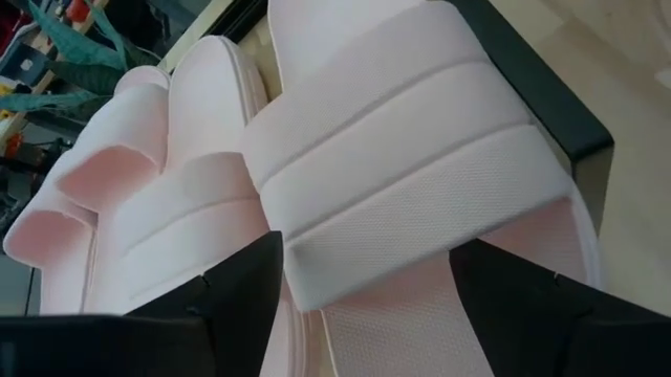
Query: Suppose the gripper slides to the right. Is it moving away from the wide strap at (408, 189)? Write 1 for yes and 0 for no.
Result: 0
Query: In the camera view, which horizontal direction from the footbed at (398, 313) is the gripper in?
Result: left
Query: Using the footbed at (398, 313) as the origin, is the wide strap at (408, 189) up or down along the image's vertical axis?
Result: up
